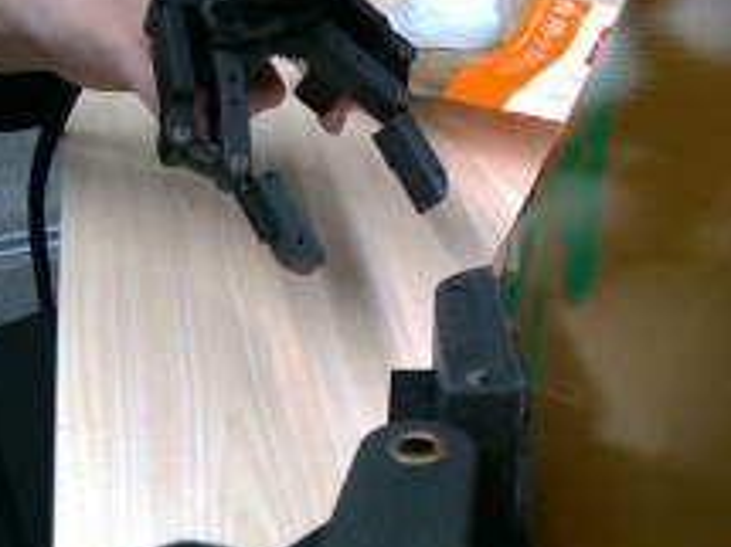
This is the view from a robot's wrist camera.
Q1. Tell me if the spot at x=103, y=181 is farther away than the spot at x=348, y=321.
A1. Yes.

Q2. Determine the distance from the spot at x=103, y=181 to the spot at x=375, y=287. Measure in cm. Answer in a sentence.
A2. The spot at x=103, y=181 and the spot at x=375, y=287 are 16.9 centimeters apart.

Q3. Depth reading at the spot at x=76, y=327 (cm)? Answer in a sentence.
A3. The spot at x=76, y=327 is at a depth of 34.7 centimeters.

